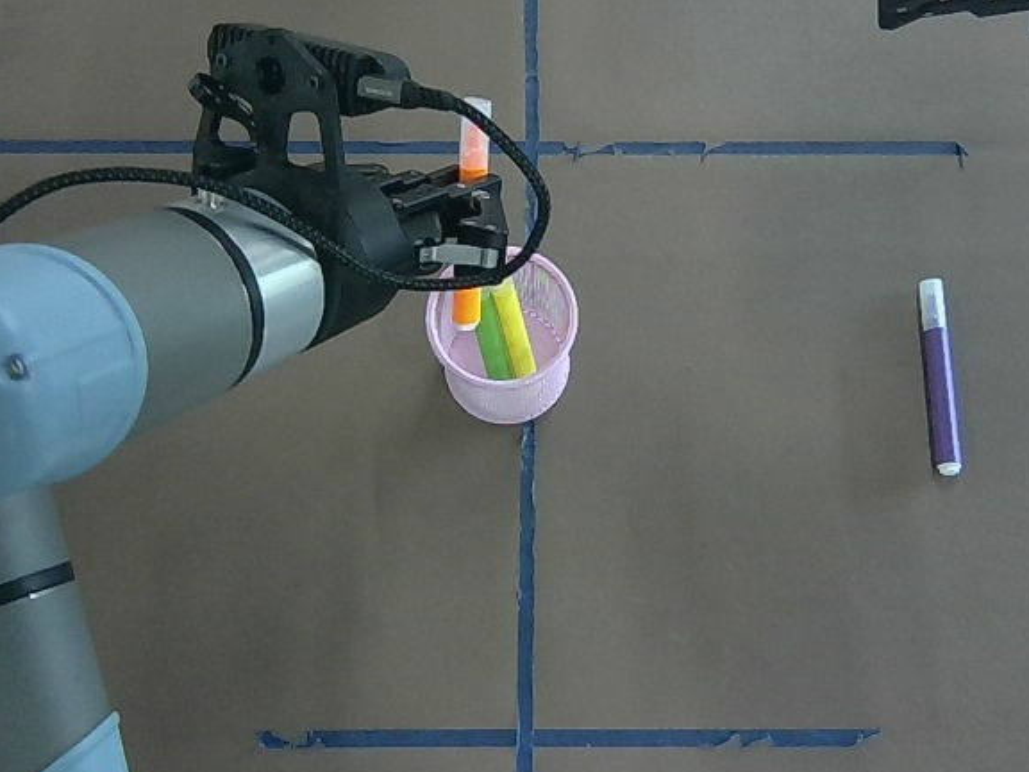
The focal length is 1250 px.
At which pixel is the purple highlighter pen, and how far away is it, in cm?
(944, 392), 82.7 cm
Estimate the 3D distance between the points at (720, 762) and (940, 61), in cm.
52.1
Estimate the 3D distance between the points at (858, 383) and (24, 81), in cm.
63.2
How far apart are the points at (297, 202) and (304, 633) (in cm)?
37.5
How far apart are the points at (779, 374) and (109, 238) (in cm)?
51.6
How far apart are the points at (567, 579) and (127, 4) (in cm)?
53.7
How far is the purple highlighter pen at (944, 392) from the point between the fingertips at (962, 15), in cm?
27.7
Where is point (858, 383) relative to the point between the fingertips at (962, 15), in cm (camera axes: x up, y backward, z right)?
-20.5, -18.6, -1.0
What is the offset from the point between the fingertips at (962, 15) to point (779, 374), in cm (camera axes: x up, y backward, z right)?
-19.9, -19.0, -6.2
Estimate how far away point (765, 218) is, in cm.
88.4
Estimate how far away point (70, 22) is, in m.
0.932
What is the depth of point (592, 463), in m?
0.818
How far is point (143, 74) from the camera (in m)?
0.922
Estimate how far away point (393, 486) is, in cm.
81.3
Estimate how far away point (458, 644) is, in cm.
77.5
